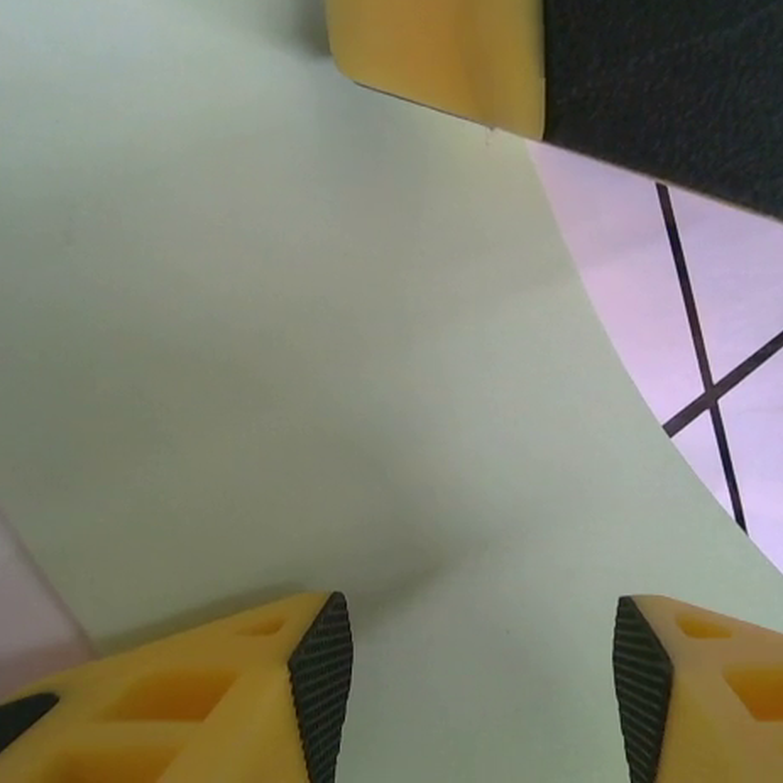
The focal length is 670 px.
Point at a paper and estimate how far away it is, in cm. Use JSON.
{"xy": [269, 342], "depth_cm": 9.1}
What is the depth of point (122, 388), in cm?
8.0
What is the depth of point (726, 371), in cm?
16.2
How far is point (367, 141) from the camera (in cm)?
10.0
